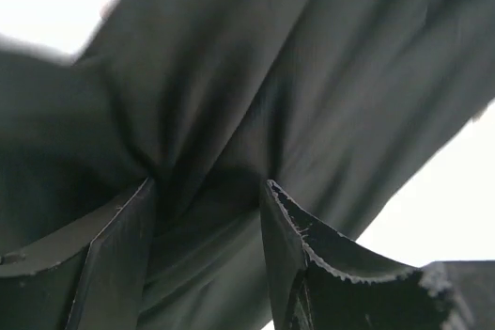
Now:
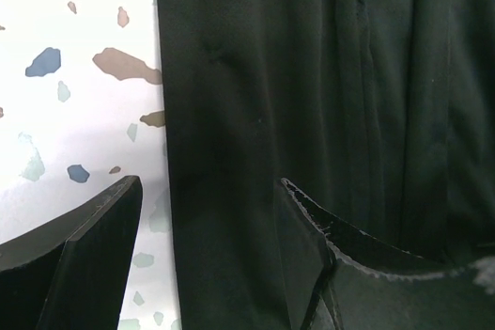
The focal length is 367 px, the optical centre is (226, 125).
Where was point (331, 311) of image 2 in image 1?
on the gripper
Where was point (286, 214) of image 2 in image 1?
on the gripper
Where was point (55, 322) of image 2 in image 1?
on the gripper
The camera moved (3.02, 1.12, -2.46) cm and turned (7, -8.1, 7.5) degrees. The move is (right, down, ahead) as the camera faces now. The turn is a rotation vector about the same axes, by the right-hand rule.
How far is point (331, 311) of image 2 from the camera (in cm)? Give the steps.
In image 1: it moves with the camera, so can't triangulate
Depth ≈ 7.3 cm
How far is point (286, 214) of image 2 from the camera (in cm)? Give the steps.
In image 1: it moves with the camera, so can't triangulate
Depth ≈ 12.0 cm
